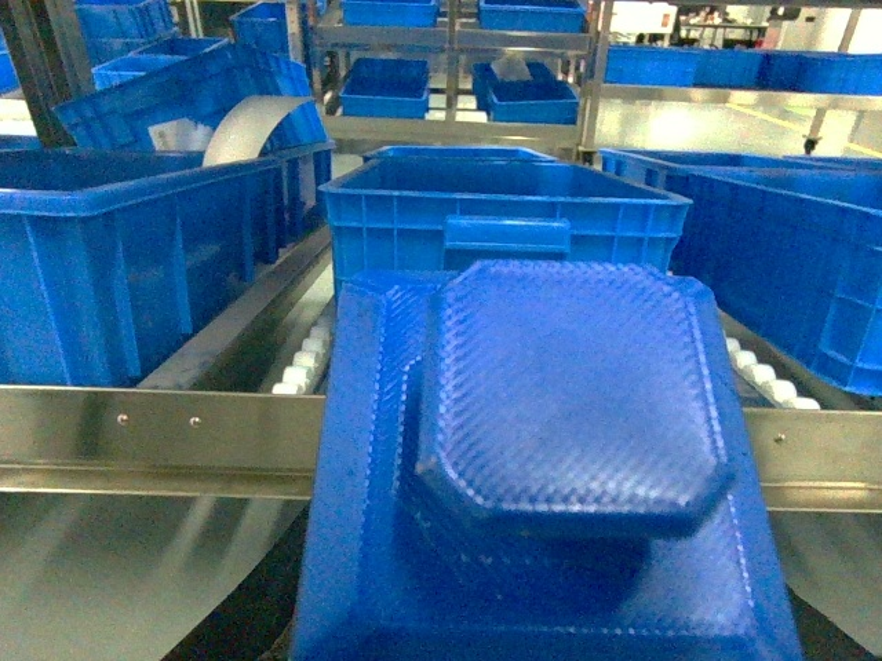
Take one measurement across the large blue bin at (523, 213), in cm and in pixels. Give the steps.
Real span ≈ 30.0 cm
Edges: (331, 226), (688, 202)
Apparent span = √((688 - 331)² + (226 - 202)²) = 358 px
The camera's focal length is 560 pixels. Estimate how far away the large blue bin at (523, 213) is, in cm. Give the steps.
Depth = focal length × real span / apparent span = 560 × 30.0 / 358 = 46.9 cm
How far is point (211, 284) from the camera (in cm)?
61.5
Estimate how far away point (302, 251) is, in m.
0.89
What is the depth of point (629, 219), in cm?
46.8
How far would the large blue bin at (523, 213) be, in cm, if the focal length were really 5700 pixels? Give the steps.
Depth = focal length × real span / apparent span = 5700 × 30.0 / 358 = 477.7 cm
